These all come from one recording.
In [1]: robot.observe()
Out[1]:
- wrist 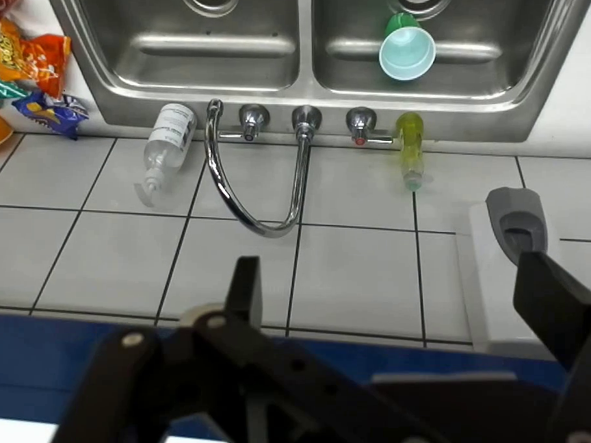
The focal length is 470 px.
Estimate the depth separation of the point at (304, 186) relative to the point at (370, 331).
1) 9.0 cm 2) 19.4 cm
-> 2) 19.4 cm
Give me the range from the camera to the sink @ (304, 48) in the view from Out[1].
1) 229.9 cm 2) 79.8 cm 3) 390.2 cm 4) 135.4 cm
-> 2) 79.8 cm
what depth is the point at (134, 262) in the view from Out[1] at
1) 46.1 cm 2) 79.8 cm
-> 2) 79.8 cm
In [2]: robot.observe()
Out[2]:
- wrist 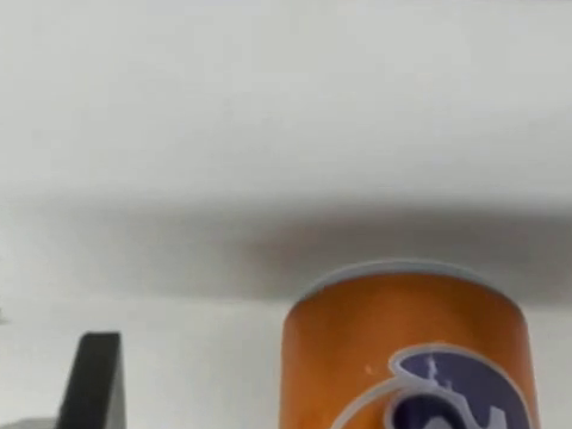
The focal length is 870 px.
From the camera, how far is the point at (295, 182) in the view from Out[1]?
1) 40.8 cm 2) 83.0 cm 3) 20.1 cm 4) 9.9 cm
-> 2) 83.0 cm
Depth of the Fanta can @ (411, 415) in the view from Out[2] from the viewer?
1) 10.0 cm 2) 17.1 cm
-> 2) 17.1 cm
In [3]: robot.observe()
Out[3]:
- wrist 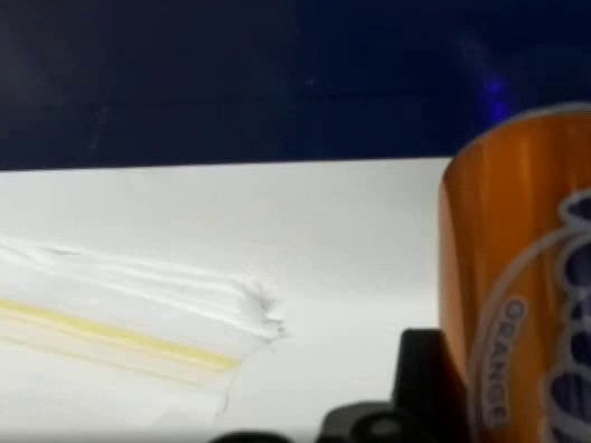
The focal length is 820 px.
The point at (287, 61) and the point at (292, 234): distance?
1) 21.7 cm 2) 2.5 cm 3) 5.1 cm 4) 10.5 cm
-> 3) 5.1 cm
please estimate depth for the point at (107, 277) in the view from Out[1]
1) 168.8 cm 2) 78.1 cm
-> 2) 78.1 cm
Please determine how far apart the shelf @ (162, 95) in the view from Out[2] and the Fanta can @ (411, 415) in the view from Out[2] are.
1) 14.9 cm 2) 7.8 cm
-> 2) 7.8 cm
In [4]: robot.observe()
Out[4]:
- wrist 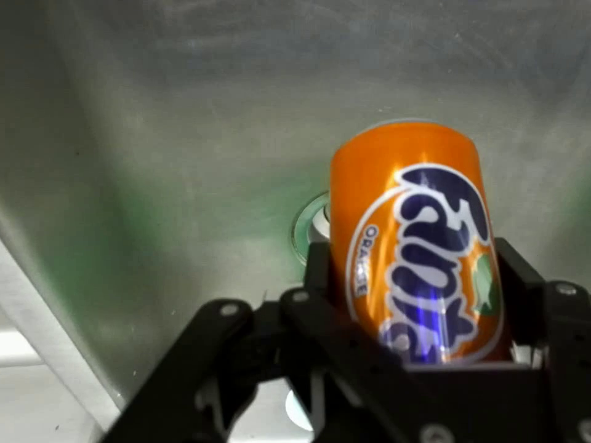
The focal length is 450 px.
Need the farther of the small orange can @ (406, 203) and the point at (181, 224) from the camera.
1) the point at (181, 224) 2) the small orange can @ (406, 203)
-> 1) the point at (181, 224)
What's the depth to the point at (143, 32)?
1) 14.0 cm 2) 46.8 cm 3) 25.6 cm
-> 3) 25.6 cm
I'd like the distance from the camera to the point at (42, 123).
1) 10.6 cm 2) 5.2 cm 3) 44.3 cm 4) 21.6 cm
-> 4) 21.6 cm
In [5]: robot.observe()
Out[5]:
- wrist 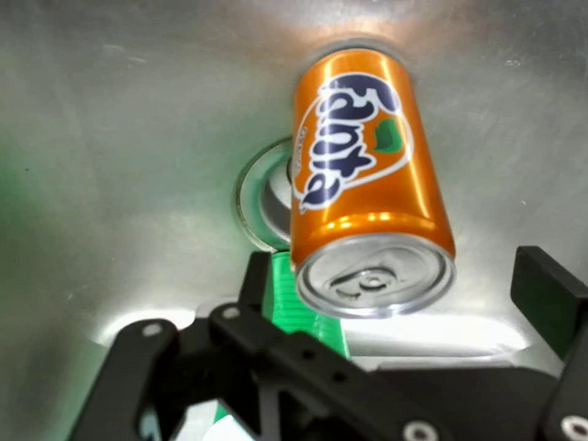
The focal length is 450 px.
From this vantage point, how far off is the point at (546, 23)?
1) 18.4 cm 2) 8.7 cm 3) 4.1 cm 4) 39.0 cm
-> 1) 18.4 cm
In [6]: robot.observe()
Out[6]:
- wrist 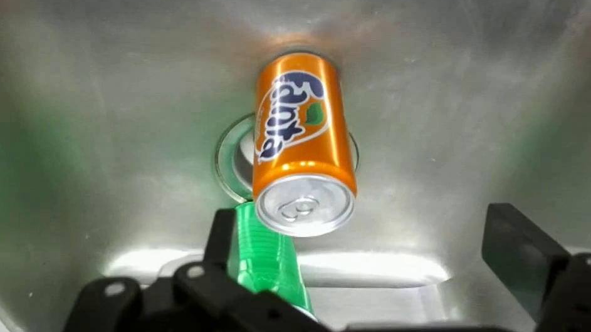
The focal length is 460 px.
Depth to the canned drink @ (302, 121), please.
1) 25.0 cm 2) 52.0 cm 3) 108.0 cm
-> 1) 25.0 cm
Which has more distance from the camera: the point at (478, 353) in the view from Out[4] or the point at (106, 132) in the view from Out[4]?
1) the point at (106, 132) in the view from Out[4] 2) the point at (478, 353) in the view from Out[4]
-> 1) the point at (106, 132) in the view from Out[4]
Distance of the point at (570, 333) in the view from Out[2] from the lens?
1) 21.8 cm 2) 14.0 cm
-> 1) 21.8 cm
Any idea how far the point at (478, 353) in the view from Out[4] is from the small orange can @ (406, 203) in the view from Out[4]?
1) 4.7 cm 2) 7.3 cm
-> 1) 4.7 cm
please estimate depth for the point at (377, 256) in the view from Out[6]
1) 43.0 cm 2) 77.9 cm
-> 1) 43.0 cm
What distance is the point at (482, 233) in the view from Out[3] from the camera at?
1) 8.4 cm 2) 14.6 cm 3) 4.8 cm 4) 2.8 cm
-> 2) 14.6 cm
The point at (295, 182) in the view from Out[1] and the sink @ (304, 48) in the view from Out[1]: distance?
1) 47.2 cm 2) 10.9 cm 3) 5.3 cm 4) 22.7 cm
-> 4) 22.7 cm
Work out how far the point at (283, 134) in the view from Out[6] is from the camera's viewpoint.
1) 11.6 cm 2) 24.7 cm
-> 2) 24.7 cm
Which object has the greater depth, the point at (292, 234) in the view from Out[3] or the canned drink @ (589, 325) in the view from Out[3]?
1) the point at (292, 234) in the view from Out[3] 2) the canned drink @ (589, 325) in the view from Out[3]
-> 1) the point at (292, 234) in the view from Out[3]
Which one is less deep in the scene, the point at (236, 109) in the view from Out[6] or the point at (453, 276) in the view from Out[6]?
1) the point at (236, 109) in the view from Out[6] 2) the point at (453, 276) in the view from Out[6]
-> 1) the point at (236, 109) in the view from Out[6]
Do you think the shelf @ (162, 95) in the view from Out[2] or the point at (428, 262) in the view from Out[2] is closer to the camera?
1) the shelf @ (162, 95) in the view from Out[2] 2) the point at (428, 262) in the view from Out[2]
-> 1) the shelf @ (162, 95) in the view from Out[2]
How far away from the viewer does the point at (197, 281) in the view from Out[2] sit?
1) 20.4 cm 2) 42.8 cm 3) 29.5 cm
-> 1) 20.4 cm
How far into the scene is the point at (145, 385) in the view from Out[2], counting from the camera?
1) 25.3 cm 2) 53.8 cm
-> 1) 25.3 cm
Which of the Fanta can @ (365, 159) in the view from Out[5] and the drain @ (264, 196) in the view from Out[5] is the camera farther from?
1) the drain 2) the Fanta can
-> 1) the drain
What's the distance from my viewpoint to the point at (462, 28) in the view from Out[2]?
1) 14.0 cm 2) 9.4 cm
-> 1) 14.0 cm
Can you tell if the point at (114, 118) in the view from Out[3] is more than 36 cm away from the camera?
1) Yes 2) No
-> 2) No
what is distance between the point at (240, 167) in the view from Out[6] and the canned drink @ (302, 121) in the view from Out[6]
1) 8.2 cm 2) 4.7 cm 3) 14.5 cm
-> 3) 14.5 cm
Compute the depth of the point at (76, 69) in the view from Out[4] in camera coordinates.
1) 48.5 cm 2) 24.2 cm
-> 2) 24.2 cm
